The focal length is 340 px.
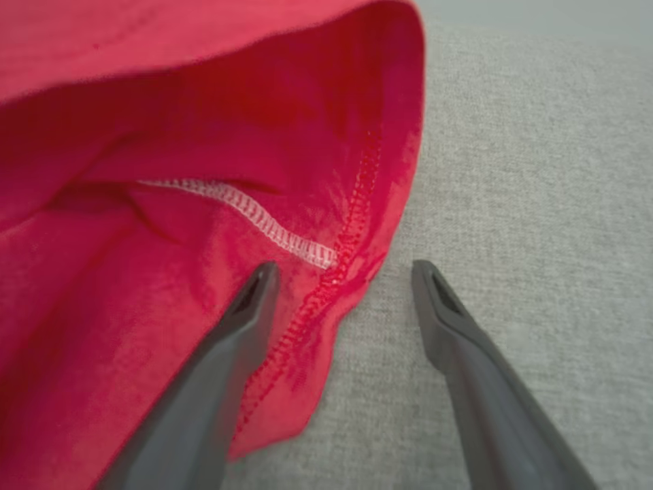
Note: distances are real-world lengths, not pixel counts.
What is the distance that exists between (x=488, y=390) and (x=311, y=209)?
71 mm

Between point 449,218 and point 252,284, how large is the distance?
71mm

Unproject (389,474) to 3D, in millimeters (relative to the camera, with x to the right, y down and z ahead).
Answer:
(15, 53, 77)

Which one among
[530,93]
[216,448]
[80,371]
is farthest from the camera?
[530,93]

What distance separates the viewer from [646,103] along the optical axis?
16.5cm

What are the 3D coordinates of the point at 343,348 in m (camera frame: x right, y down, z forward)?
(0.005, 0.028, 0.092)

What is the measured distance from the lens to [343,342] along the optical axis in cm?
9.3

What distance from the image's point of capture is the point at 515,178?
12.8 cm

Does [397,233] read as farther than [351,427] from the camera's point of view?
Yes

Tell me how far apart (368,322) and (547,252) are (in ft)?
0.218

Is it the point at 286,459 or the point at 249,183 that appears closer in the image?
the point at 286,459

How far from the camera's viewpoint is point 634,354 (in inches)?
3.64

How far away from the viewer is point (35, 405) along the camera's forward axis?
0.082m

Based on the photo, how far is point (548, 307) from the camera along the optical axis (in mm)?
99

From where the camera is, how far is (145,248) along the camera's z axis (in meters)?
0.103

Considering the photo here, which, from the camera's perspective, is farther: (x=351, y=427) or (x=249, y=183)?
(x=249, y=183)

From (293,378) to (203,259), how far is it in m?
0.044

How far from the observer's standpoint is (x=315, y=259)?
104 millimetres

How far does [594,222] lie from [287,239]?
11.0 cm

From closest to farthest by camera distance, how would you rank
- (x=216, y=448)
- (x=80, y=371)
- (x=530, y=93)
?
(x=216, y=448)
(x=80, y=371)
(x=530, y=93)

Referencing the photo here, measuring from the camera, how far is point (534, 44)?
0.643ft

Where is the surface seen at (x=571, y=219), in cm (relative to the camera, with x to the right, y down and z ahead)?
(8.9, -0.9, 11.8)

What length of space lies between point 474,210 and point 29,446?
5.65 inches
